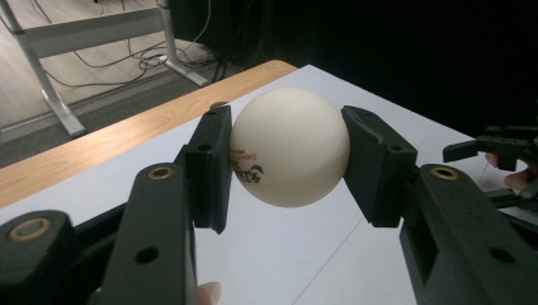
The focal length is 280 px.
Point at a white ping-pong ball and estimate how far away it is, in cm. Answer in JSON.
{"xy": [288, 136], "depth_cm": 9.6}
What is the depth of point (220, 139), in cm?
9.0
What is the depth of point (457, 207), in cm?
6.4
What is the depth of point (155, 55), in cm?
208.2
